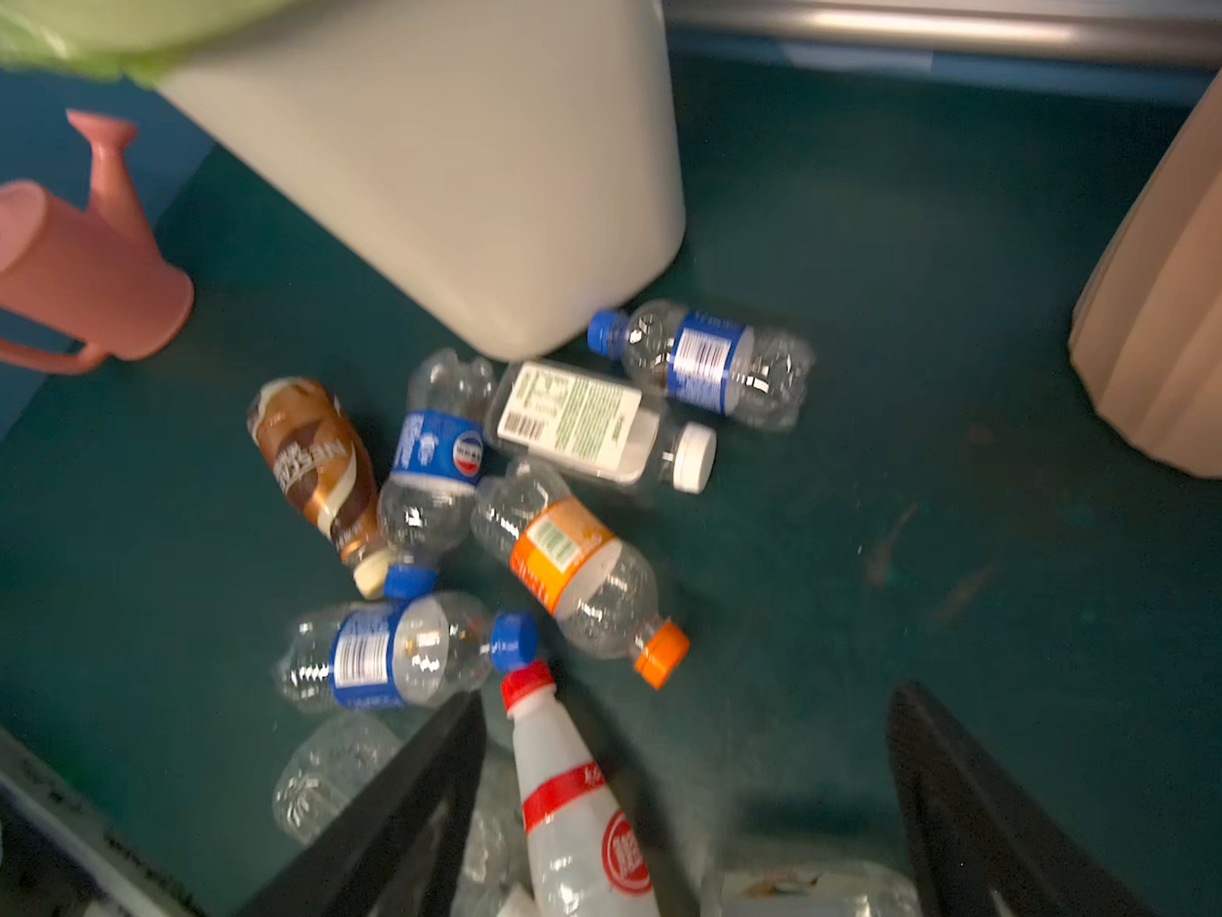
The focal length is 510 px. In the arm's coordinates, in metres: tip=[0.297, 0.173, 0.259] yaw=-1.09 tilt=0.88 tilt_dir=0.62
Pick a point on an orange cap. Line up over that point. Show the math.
Orange cap: pixel (667, 647)
Spot straight below the gripper: (734, 671)
Offset right in the picture ≈ -0.035 m
Offset up in the picture ≈ 0.014 m
Picture right, in the arm's axes = (cos(yaw), sin(yaw)) = (cos(-1.09), sin(-1.09)) = (0.462, -0.887)
Picture up, in the arm's axes = (-sin(yaw), cos(yaw)) = (0.887, 0.462)
Move = offset right × picture right + offset up × picture up = -0.035 × (0.462, -0.887) + 0.014 × (0.887, 0.462) = (-0.004, 0.038) m
New position = tip + move = (0.297, 0.173) + (-0.004, 0.038) = (0.293, 0.211) m
Length of the move = √((-0.004)² + 0.038²) = 0.038 m
Lined up to begin with (within 0.02 m)? 0.038 ≥ 0.02, so no
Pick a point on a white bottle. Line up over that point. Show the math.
White bottle: pixel (580, 418)
Spot straight below the gripper: (734, 671)
Offset right in the picture ≈ -0.092 m
Offset up in the picture ≈ 0.147 m
Picture right, in the arm's axes = (cos(yaw), sin(yaw)) = (cos(-1.09), sin(-1.09)) = (0.462, -0.887)
Picture up, in the arm's axes = (-sin(yaw), cos(yaw)) = (0.887, 0.462)
Move = offset right × picture right + offset up × picture up = -0.092 × (0.462, -0.887) + 0.147 × (0.887, 0.462) = (0.088, 0.150) m
New position = tip + move = (0.297, 0.173) + (0.088, 0.150) = (0.385, 0.323) m
Length of the move = √(0.088² + 0.150²) = 0.174 m
Lined up to begin with (within 0.02 m)? 0.174 ≥ 0.02, so no
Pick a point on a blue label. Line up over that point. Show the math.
Blue label: pixel (707, 338)
Spot straight below the gripper: (734, 671)
Offset right in the picture ≈ -0.003 m
Offset up in the picture ≈ 0.184 m
Picture right, in the arm's axes = (cos(yaw), sin(yaw)) = (cos(-1.09), sin(-1.09)) = (0.462, -0.887)
Picture up, in the arm's axes = (-sin(yaw), cos(yaw)) = (0.887, 0.462)
Move = offset right × picture right + offset up × picture up = -0.003 × (0.462, -0.887) + 0.184 × (0.887, 0.462) = (0.162, 0.088) m
New position = tip + move = (0.297, 0.173) + (0.162, 0.088) = (0.459, 0.261) m
Length of the move = √(0.162² + 0.088²) = 0.184 m
Lined up to begin with (within 0.02 m)? 0.184 ≥ 0.02, so no
